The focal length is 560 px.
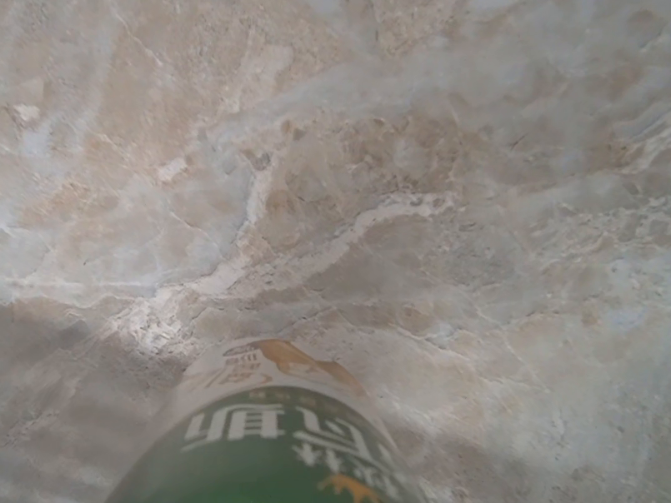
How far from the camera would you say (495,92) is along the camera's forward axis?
20.6 cm

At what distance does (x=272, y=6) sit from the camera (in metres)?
0.20

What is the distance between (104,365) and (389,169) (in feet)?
0.39

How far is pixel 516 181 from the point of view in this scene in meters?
0.21

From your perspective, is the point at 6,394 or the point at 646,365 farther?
the point at 646,365

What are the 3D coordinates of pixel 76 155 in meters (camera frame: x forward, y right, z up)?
(0.191, -0.093, 0.032)

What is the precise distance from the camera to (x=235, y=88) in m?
0.20

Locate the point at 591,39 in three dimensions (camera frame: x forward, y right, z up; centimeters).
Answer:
(20.9, 8.4, 6.6)

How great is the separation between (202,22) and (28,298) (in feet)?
0.36

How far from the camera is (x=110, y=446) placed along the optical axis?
0.19m

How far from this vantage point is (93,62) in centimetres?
19.2

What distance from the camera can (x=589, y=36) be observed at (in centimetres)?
20.9

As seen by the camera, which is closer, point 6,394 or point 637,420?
point 6,394

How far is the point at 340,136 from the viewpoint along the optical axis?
0.658 ft

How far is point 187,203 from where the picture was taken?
0.20 meters

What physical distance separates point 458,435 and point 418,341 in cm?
3.4

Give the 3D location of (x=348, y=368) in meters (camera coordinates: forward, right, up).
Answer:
(0.200, 0.003, -0.039)

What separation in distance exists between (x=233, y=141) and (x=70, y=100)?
6.0 cm

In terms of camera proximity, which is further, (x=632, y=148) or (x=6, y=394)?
(x=632, y=148)

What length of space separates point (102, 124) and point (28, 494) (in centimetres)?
12.8

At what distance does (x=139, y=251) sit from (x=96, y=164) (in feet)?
0.11
